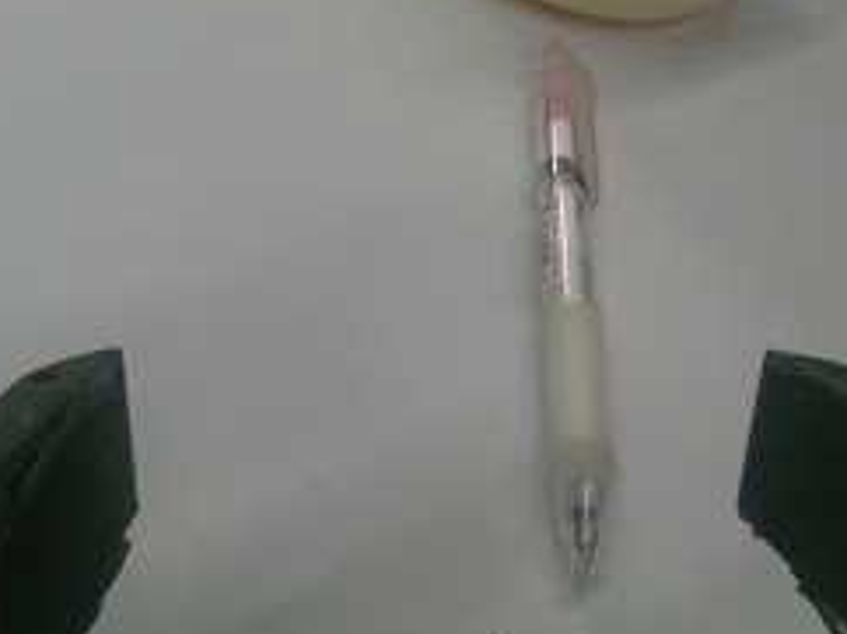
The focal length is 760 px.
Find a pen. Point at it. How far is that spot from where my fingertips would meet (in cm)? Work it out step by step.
Where the fingertips would meet: at (428, 392), depth ~ 11.2 cm
Pen: at (572, 327), depth ~ 14.7 cm
Ahead = object depth - fingertip depth = 14.7 - 11.2 = 3.5 cm
Right of the fingertips ~ 3.1 cm
Down from the fingertips ~ -1.2 cm
Distance = sqrt(ahead**2 + right**2 + down**2) = sqrt(3.5**2 + 3.1**2 + (-1.2)**2) = 4.8 cm
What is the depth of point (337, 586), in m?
0.123
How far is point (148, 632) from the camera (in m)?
0.115
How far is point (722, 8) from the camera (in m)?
0.239
